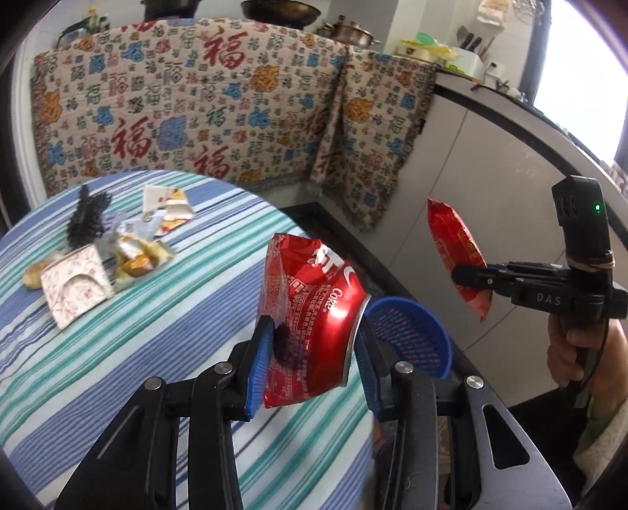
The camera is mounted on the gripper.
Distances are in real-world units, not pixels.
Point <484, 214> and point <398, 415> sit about 65.5 centimetres from each other.
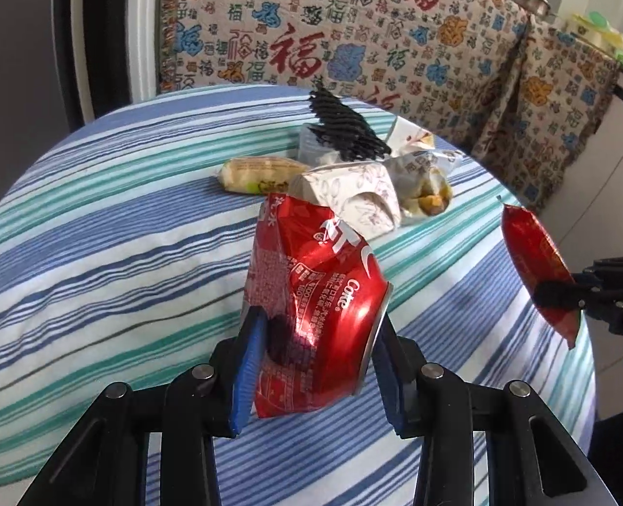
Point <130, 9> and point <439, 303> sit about 63.5 centimetres from each other.
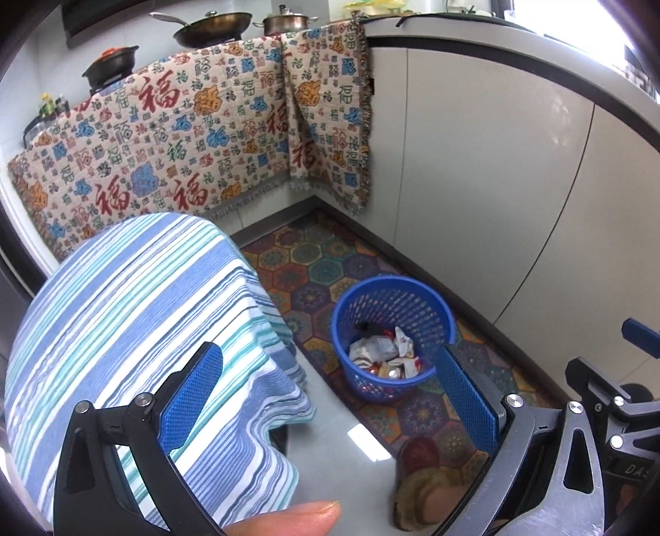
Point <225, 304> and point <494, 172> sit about 54.6 centimetres from each other.
